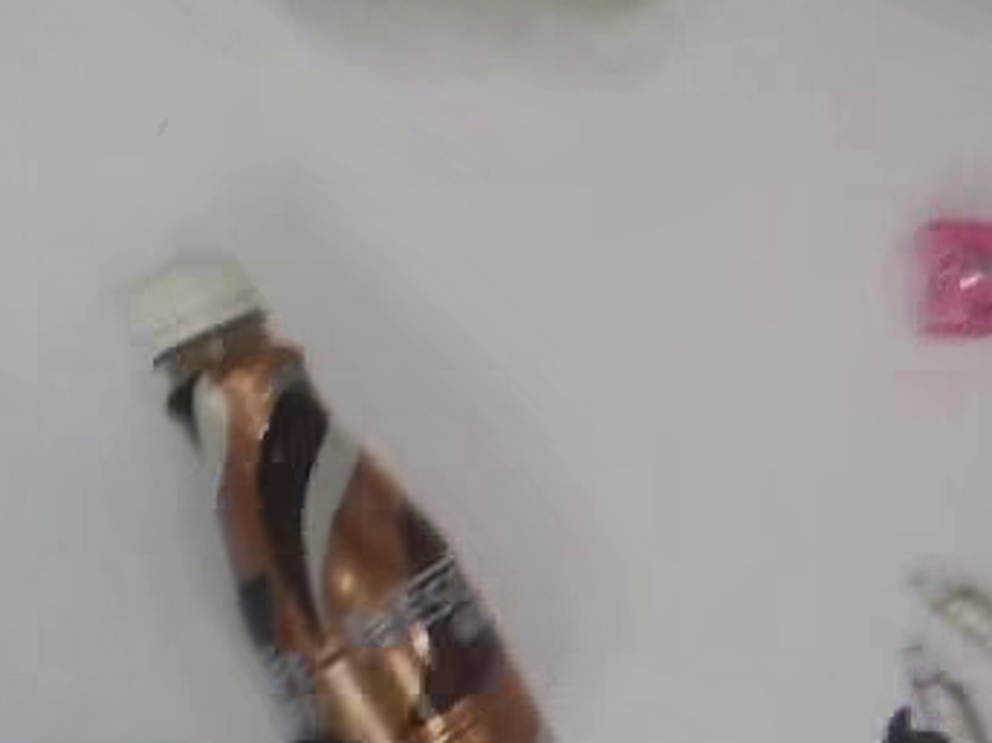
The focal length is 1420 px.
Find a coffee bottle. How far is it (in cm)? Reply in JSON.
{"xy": [348, 611], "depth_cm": 34.1}
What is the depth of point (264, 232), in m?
0.391
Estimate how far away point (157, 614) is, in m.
0.383
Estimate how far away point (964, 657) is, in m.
0.451
